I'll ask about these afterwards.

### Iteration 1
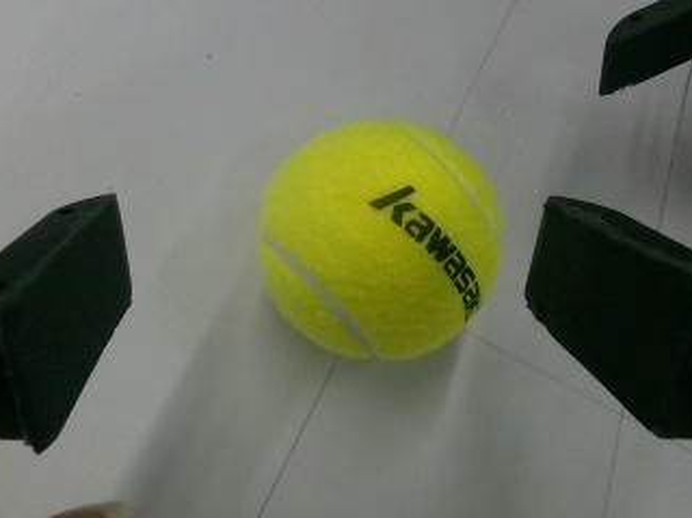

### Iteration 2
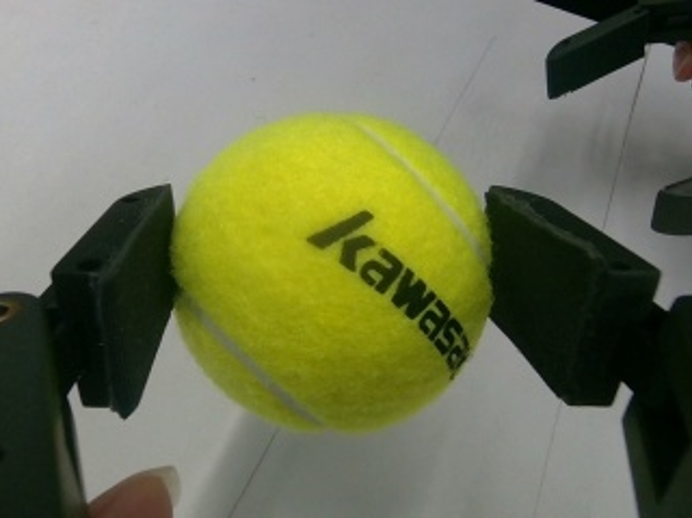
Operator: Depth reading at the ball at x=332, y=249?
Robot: It's 66mm away.

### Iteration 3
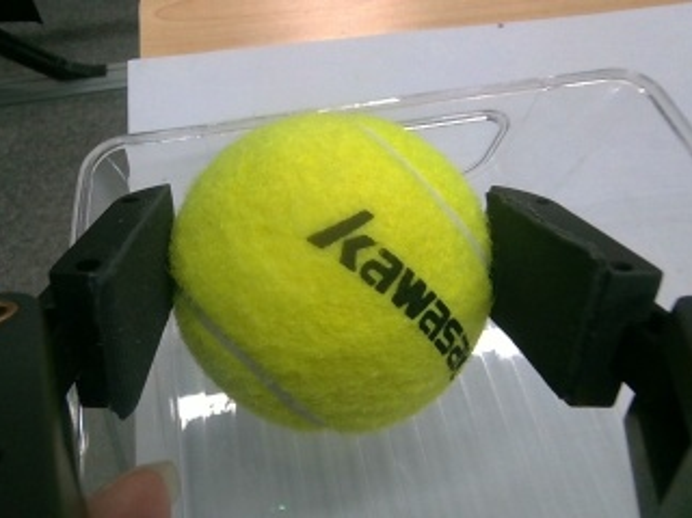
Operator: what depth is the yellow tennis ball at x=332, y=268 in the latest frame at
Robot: Depth: 66mm.
